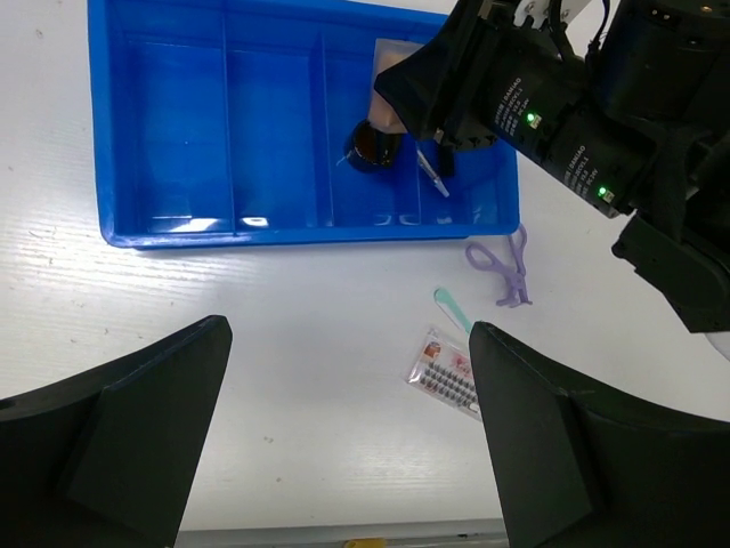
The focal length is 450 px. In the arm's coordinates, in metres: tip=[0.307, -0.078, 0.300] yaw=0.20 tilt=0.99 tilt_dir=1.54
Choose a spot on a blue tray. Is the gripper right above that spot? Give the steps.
Blue tray: pixel (229, 102)
Spot straight below the gripper: (258, 314)
Offset right in the picture: about -0.031 m
Offset up in the picture: about 0.197 m
Picture right, in the arm's axes = (cos(yaw), sin(yaw)) = (cos(0.20), sin(0.20)) = (0.980, 0.199)
Picture up, in the arm's axes = (-sin(yaw), cos(yaw)) = (-0.199, 0.980)
Move = offset right * picture right + offset up * picture up = -0.031 * (0.980, 0.199) + 0.197 * (-0.199, 0.980) = (-0.070, 0.187) m
Target = tip + move = (0.307, -0.078) + (-0.070, 0.187) = (0.237, 0.109) m
Length of the move = sqrt((-0.070)^2 + 0.187^2) = 0.200 m
Lined up (within 0.02 m)? 0.200 >= 0.02, so no
